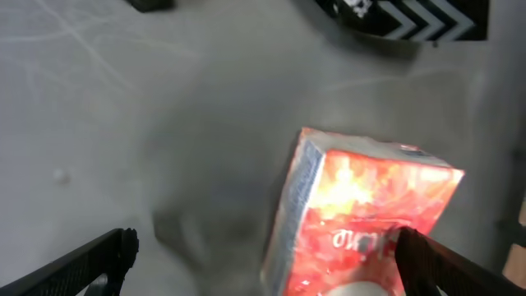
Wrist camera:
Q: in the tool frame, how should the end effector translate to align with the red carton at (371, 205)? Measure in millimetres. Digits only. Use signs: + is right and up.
+36, +17
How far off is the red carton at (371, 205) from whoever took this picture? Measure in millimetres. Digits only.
87
